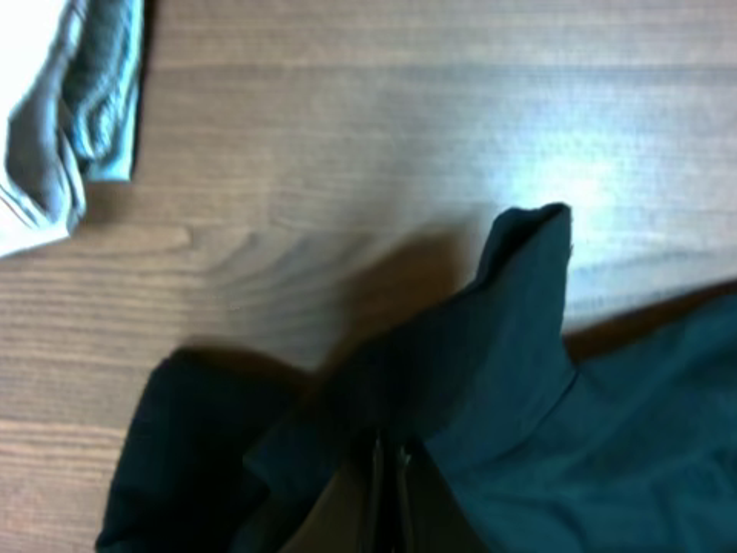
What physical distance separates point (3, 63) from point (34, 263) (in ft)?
0.472

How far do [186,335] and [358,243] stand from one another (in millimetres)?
114

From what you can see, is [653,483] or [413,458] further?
[653,483]

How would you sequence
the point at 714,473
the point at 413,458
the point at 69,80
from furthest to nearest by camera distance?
the point at 714,473, the point at 69,80, the point at 413,458

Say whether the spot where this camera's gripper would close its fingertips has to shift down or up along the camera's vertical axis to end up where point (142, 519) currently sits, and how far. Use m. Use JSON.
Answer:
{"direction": "down", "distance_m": 0.105}

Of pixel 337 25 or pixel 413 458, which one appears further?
pixel 337 25

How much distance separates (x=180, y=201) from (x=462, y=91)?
16.6cm

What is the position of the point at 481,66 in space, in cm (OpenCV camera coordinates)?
(5.8, -10.8, 25.4)

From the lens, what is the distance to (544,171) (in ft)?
0.836

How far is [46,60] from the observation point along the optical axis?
0.195 metres

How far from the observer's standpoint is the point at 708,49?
237mm

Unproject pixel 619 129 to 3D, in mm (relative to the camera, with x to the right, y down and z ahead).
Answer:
(128, -75, 247)

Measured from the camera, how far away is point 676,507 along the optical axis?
0.846ft

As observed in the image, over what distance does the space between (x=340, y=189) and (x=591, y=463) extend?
7.84 inches

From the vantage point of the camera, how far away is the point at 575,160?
25.2cm

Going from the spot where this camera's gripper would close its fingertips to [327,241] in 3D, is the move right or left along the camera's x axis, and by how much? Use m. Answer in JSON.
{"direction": "left", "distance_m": 0.026}

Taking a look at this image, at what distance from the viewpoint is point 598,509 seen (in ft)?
0.866

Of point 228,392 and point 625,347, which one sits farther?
point 228,392

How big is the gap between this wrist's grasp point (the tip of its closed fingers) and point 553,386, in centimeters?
18.1

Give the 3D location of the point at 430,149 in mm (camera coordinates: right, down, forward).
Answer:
(33, -67, 262)

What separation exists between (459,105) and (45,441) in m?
0.317

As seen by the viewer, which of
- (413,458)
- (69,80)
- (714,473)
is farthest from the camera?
(714,473)

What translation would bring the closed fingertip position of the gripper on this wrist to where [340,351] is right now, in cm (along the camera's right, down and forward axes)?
(-1.9, 0.8, 18.5)

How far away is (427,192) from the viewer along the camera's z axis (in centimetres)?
26.5

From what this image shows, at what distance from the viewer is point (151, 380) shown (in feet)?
0.958

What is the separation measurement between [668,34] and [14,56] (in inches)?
11.40

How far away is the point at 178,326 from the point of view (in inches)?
11.53
